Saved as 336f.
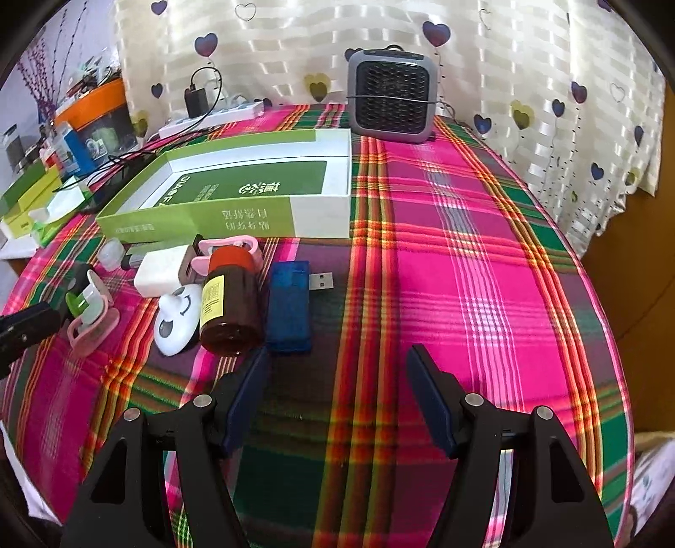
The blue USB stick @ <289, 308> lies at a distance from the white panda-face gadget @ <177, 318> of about 5.9 centimeters.
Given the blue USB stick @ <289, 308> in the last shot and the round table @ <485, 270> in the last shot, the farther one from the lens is the round table.
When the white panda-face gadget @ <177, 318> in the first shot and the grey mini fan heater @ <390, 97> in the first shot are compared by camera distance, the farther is the grey mini fan heater.
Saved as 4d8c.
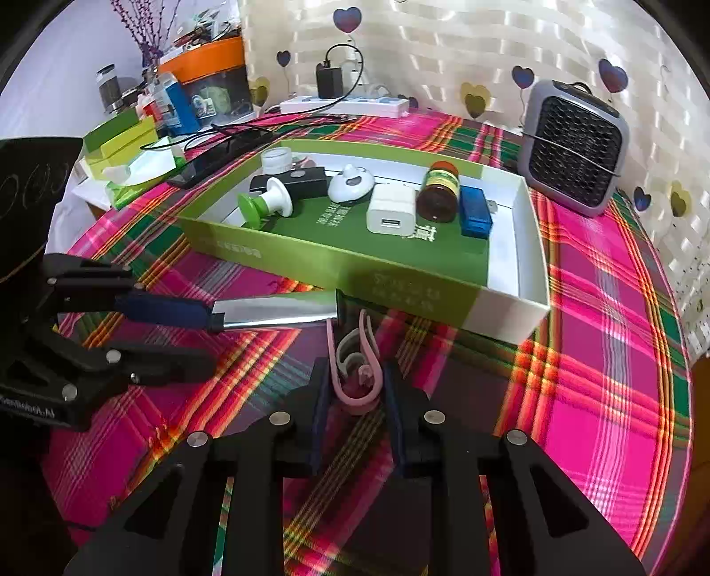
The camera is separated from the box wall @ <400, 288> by 13.2 centimeters.
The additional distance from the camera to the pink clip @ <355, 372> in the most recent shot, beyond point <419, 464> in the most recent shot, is 5.7 centimeters.
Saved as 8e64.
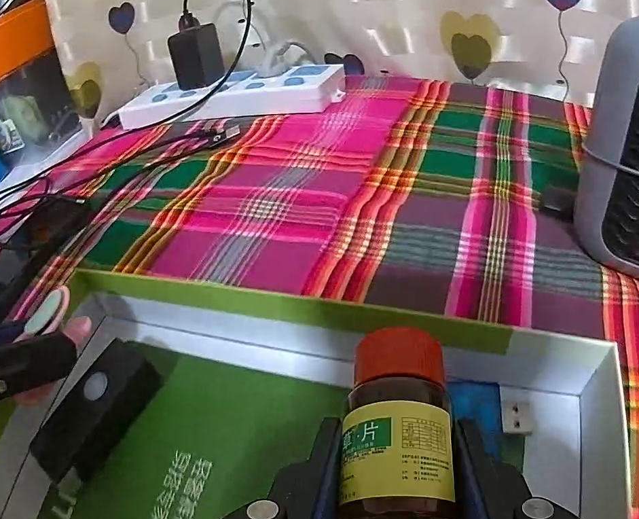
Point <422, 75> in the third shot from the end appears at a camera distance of 22.9 centimeters.
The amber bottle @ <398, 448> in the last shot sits 8.6 centimeters from the camera.
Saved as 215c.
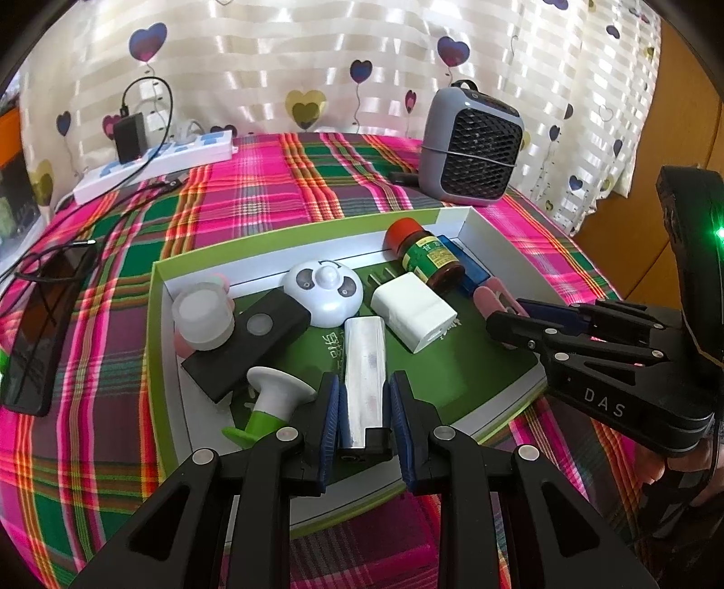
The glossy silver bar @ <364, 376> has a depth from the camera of 12.6 centimeters.
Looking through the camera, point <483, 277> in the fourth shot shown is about 18.5 centimeters away.
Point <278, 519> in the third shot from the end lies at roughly 4.7 centimeters from the camera.
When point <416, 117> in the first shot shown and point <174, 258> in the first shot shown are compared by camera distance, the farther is point <416, 117> in the first shot shown.
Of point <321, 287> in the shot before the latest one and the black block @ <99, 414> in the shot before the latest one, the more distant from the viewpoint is point <321, 287> in the shot before the latest one.
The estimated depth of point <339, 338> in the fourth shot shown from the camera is 15.2 centimeters.
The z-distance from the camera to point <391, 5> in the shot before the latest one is 36.2 centimeters.
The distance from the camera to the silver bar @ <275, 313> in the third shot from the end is 14.0 centimeters.
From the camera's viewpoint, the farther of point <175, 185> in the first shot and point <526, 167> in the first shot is point <526, 167> in the first shot.
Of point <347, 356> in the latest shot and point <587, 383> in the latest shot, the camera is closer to point <587, 383> in the latest shot.
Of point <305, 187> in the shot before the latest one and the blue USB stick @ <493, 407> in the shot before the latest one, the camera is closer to the blue USB stick @ <493, 407> in the shot before the latest one.
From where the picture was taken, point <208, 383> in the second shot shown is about 12.6 centimeters away.
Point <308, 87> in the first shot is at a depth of 45.9 centimeters.
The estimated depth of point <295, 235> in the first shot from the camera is 17.8 centimeters.
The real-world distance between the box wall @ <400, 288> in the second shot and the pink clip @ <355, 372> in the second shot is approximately 4.6 centimeters.
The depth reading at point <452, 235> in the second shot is 18.4 centimeters.
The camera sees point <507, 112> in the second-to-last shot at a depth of 33.0 centimeters.
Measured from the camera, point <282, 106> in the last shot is 34.8 centimeters away.
